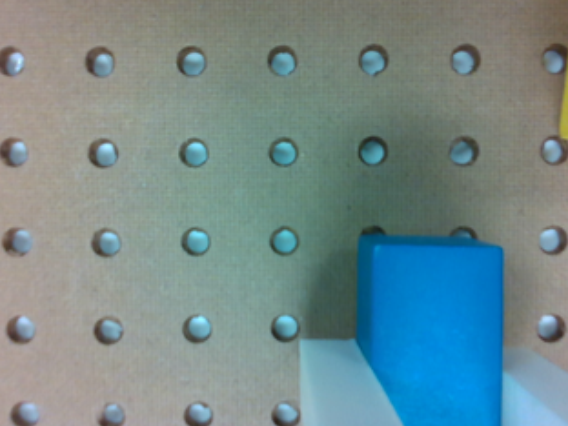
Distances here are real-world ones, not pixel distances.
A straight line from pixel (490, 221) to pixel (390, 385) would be 6.2 centimeters long.
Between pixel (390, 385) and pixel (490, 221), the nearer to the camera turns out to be pixel (390, 385).
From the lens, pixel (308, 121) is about 15.7 centimeters away.
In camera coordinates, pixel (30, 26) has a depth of 15.6 centimeters.
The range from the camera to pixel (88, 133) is 15.8 centimeters.
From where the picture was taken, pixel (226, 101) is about 15.7 centimeters away.
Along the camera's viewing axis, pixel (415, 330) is 12.1 centimeters out.
